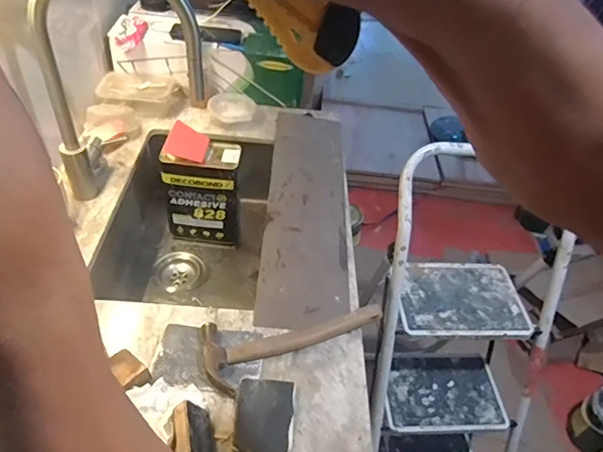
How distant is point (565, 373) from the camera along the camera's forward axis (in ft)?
5.430

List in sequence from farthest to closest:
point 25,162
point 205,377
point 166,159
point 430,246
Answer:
point 430,246, point 166,159, point 205,377, point 25,162

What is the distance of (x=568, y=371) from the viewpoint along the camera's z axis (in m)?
1.660

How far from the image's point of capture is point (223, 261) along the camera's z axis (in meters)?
1.119

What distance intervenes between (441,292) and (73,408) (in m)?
0.992

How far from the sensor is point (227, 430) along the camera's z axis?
594 mm

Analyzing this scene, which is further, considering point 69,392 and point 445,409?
point 445,409

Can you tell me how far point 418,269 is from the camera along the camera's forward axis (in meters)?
1.098

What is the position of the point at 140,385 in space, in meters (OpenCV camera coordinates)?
(-0.212, 0.210, 0.598)

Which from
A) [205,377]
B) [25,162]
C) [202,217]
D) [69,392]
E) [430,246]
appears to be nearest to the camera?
[25,162]

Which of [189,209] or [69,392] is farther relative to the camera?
[189,209]

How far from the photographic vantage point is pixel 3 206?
121 mm

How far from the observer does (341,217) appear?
0.931m

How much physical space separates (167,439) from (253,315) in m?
0.242

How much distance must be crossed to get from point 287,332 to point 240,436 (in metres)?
0.169

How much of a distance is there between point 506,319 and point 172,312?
728 millimetres

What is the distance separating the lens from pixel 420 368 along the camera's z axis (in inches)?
45.55

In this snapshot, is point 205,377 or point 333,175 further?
point 333,175

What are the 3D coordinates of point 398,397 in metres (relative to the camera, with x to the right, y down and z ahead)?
(0.236, 0.417, 1.103)

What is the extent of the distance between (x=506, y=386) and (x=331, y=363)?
1.255 metres

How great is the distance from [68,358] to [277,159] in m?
0.927

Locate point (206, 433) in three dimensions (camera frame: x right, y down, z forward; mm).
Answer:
(-119, 260, 567)

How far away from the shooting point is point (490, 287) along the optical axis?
1.075 m
